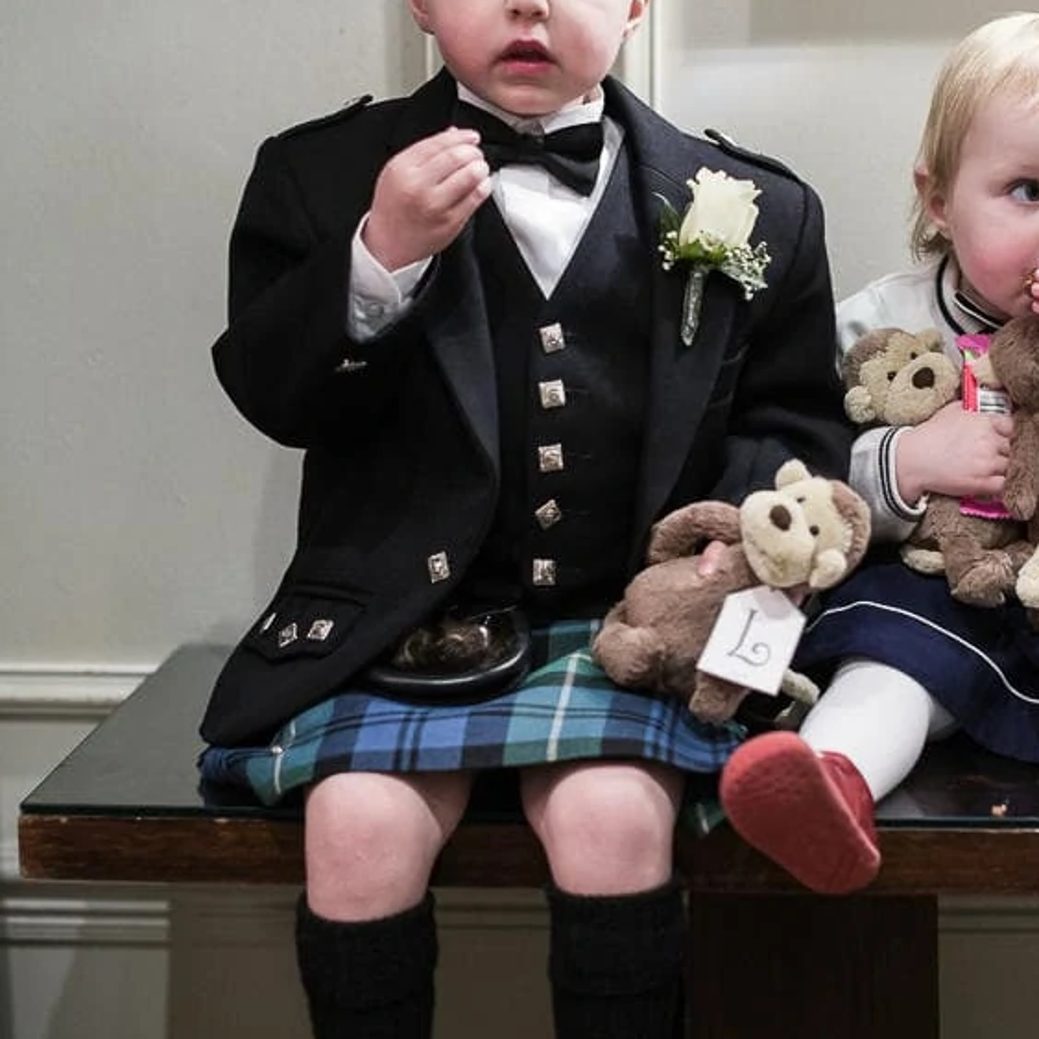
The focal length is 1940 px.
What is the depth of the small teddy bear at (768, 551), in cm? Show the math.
Opposite edges: (807, 466), (692, 715)
True size ≈ 20.2 cm
Size in pixels = sqrt((807 - 692)^2 + (715 - 466)^2) = 274 px
Distance from the camera = focal length * true size / size in pixels = 1940 * 20.2 / 274 = 143.0 cm
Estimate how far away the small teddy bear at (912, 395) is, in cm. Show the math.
Opposite edges: (903, 329), (966, 603)
True size ≈ 23.1 cm
Size in pixels = sqrt((966 - 903)^2 + (603 - 329)^2) = 281 px
Distance from the camera = focal length * true size / size in pixels = 1940 * 23.1 / 281 = 159.5 cm
